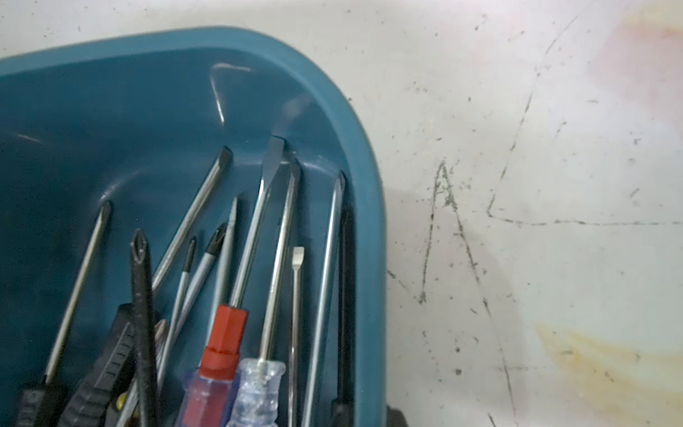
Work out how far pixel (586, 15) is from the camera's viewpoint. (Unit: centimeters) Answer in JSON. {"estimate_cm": 13.3}
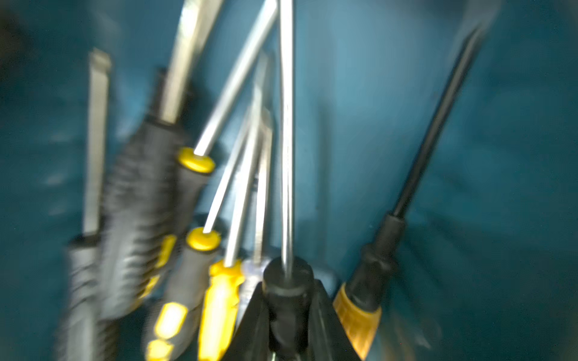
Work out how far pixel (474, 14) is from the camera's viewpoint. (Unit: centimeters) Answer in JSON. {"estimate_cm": 7.4}
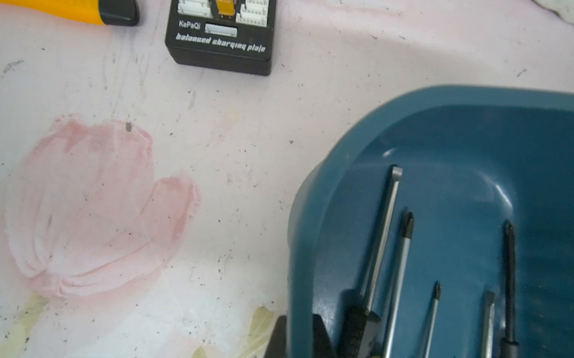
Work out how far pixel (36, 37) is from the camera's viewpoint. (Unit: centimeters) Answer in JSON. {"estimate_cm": 18.1}
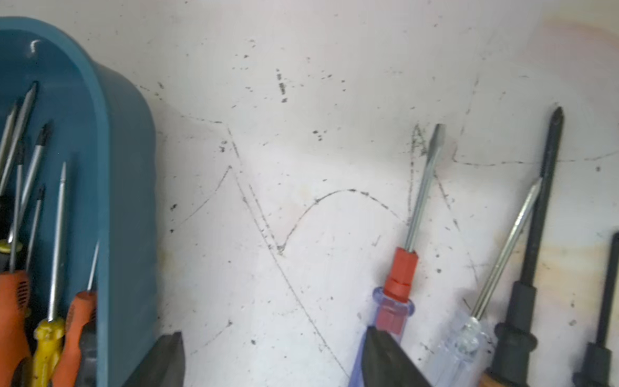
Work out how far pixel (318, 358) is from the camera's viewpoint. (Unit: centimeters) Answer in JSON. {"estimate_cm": 20.5}
